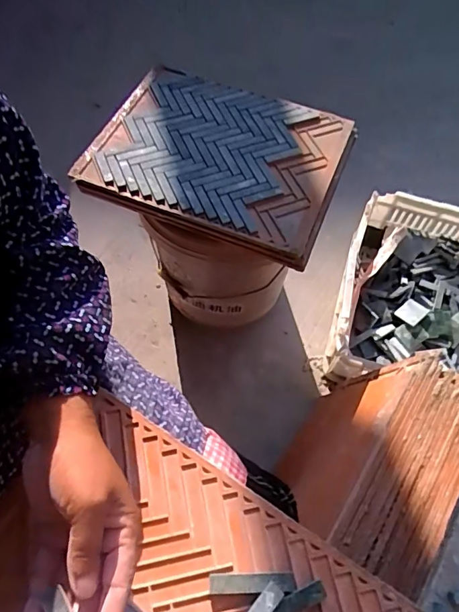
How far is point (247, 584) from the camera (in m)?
0.33
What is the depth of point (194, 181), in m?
0.61
